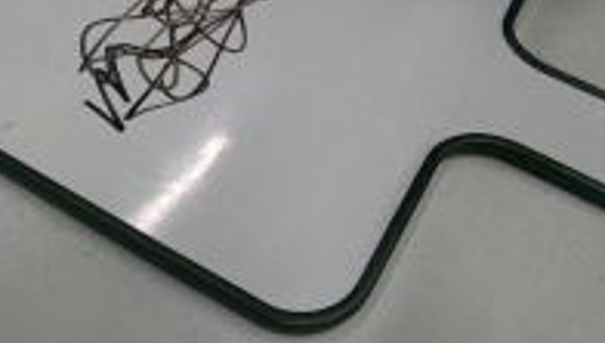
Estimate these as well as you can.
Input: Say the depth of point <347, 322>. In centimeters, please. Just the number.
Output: 15.0
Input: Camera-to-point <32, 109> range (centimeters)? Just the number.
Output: 16.9
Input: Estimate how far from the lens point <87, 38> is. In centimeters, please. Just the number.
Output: 18.9
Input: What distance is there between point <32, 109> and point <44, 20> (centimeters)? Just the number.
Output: 3.6
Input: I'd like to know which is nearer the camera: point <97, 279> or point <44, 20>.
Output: point <97, 279>
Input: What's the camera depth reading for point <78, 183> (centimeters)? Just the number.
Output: 15.7
